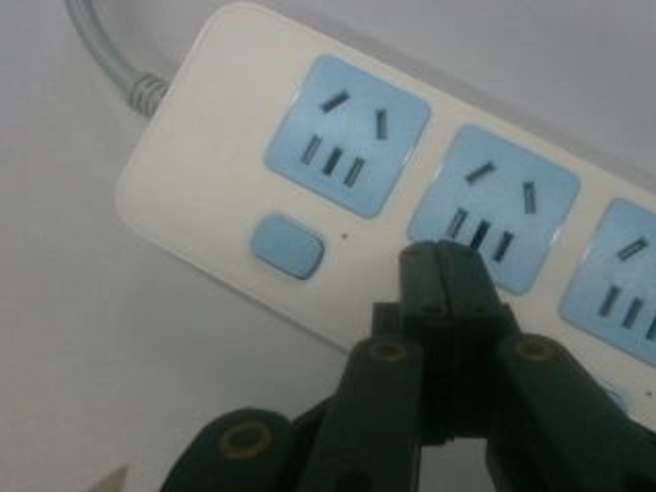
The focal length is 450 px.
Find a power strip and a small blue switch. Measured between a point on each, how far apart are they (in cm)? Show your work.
Power strip: pixel (311, 163), depth ≈ 11.5 cm
Small blue switch: pixel (282, 241), depth ≈ 11.3 cm
Offset across the image ≈ 2.1 cm
Depth offset = 11.5 − 11.3 = 0.2 cm
Total distance = √(offset across the image² + depth offset²) = √(2.1² + 0.2²) = 2.1 cm
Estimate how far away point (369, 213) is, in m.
0.113
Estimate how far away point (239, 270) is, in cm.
11.4
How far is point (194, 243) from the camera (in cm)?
11.5
